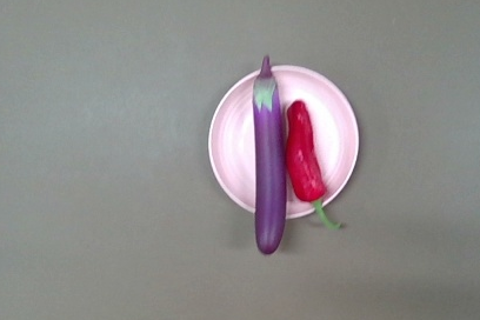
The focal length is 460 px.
[request] Tell me how long the long purple eggplant at pixel <267, 108> is, end to end.
A. 6.2 inches
B. 10.0 inches
[reply] B
[request] What's the depth of the pink plate at pixel <332, 118> in this frame?
A. 23.9 inches
B. 40.0 inches
[reply] A
[request] is the long purple eggplant at pixel <267, 108> thinner than 3 inches across
A. Yes
B. No
[reply] A
[request] how far away is the long purple eggplant at pixel <267, 108> from the camera in this shot
A. 22.5 inches
B. 37.4 inches
C. 62.3 inches
D. 13.5 inches
[reply] A
